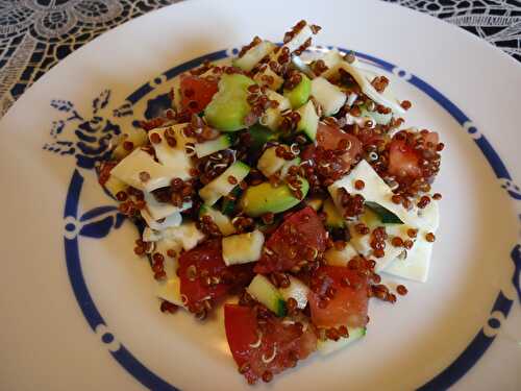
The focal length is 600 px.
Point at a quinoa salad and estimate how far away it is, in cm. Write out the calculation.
Location: (279, 199)
Edge pixels: (211, 65), (351, 340)
Apparent span = √((351 − 211)² + (340 − 65)²) = 309 px
Physical span ≈ 9.7 cm
Depth = focal length × physical span / apparent span = 600 × 9.7 / 309 = 18.8 cm
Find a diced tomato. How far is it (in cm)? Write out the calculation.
Location: (265, 342)
Edge pixels: (226, 332), (309, 353)
Apparent span = √((309 − 226)² + (353 − 332)²) = 86 px
Physical span ≈ 2.5 cm
Depth = focal length × physical span / apparent span = 600 × 2.5 / 86 = 17.4 cm
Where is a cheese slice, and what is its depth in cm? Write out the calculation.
Location: (371, 191)
Edge pixels: (344, 176), (417, 217)
Apparent span = √((417 − 344)² + (217 − 176)²) = 84 px
Physical span ≈ 2.7 cm
Depth = focal length × physical span / apparent span = 600 × 2.7 / 84 = 19.3 cm
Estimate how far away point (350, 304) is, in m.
0.177
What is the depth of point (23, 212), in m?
0.194
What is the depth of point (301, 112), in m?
0.186
